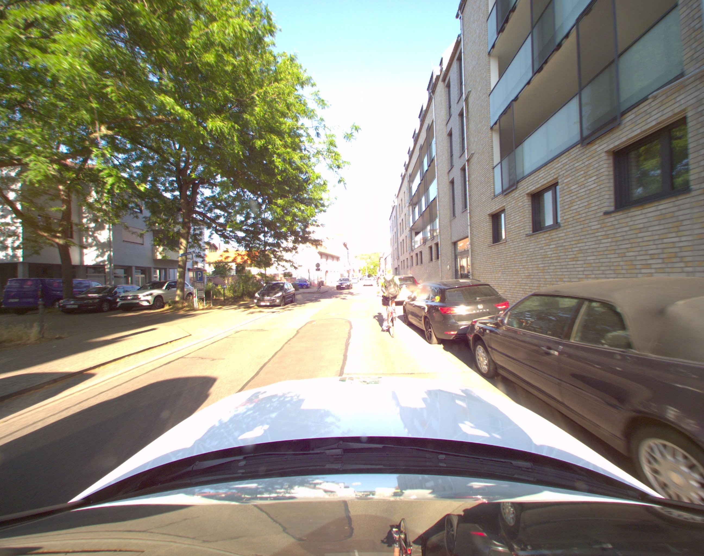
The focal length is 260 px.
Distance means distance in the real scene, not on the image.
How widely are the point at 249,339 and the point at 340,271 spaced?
201 feet

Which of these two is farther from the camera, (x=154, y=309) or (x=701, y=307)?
(x=154, y=309)

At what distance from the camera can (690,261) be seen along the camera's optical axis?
158 inches

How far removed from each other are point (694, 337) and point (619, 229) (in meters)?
4.80

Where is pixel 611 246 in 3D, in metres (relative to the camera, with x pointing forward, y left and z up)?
(5.30, -5.13, 0.60)

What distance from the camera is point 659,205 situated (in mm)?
4396

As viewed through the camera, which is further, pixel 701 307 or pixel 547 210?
pixel 547 210

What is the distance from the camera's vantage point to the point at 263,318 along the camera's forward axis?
37.5 feet

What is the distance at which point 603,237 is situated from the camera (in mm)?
5490

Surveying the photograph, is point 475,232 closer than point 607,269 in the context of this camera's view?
No

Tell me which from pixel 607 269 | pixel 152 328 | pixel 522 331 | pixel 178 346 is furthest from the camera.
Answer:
pixel 152 328

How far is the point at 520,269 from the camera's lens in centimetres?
851

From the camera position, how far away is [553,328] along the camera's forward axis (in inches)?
105

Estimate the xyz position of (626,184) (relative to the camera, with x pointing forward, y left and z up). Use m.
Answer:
(5.47, -5.61, 1.88)

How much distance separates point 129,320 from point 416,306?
11.4 m

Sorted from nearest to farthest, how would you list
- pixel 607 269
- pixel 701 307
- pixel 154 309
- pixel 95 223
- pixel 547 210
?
pixel 701 307
pixel 607 269
pixel 547 210
pixel 154 309
pixel 95 223

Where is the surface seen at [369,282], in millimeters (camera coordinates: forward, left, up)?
(46032, -2209, -1106)

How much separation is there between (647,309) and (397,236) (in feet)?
146

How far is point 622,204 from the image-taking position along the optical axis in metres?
5.29

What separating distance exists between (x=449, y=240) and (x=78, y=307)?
2019 centimetres

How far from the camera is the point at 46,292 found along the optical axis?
14.3 meters

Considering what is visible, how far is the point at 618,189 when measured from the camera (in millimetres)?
5386

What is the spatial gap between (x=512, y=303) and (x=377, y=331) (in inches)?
179
